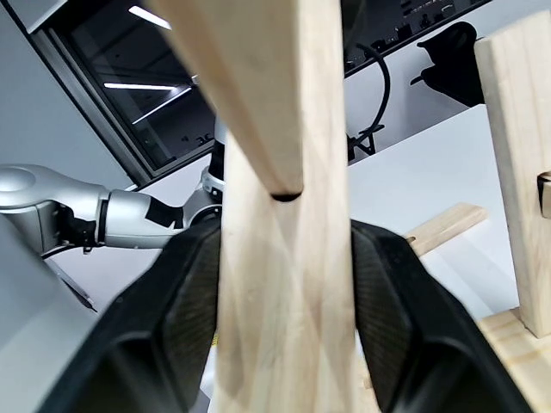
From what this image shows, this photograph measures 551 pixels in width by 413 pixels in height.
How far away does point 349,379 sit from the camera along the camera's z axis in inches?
3.08

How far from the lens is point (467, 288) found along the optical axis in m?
0.292

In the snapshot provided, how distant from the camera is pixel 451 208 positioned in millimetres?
416

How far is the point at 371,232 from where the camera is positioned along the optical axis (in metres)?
0.078

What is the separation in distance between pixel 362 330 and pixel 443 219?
0.393m

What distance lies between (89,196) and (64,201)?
2.4cm

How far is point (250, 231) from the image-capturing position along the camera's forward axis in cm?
8.4

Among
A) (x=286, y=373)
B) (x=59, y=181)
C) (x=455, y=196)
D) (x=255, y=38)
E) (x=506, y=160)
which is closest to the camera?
(x=255, y=38)

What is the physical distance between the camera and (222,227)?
86mm

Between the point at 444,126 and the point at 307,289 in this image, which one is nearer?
the point at 307,289

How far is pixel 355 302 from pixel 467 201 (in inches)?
17.07

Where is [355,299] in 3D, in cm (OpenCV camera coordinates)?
(2.4, 2.6, 8.3)

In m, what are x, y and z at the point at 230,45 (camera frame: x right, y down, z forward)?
(-0.007, -0.023, 0.035)

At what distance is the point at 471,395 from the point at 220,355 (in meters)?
0.064

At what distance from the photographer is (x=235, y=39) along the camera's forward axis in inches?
1.37

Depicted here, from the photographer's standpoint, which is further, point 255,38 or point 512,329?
point 512,329

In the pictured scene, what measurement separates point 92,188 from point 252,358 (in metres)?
0.338

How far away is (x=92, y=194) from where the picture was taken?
31.6cm

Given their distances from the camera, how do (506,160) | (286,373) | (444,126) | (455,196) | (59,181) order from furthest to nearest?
(444,126) > (455,196) > (59,181) > (506,160) > (286,373)

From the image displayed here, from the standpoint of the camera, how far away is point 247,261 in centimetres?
8.2

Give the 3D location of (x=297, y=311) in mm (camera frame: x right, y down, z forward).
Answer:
(5, 29, 79)

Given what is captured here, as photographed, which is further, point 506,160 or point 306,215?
point 506,160

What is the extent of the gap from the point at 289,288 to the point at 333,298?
1.4 centimetres
